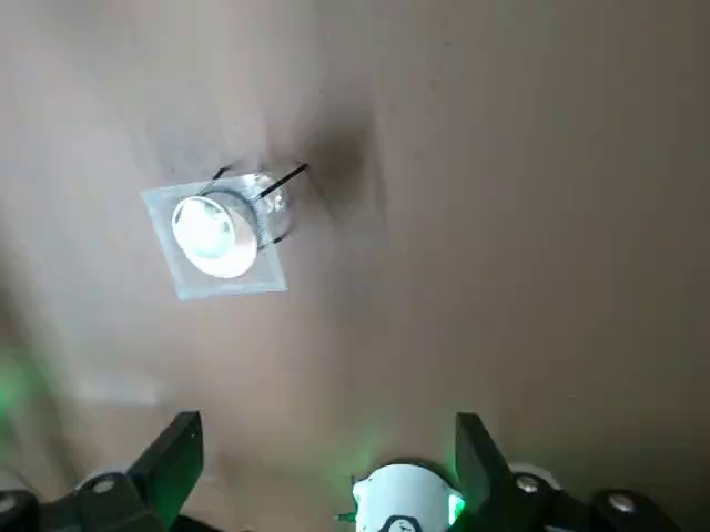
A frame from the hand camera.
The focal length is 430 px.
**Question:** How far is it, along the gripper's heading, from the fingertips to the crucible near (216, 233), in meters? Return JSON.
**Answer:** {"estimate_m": 0.291}

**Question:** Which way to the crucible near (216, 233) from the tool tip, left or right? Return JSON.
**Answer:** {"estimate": "left"}

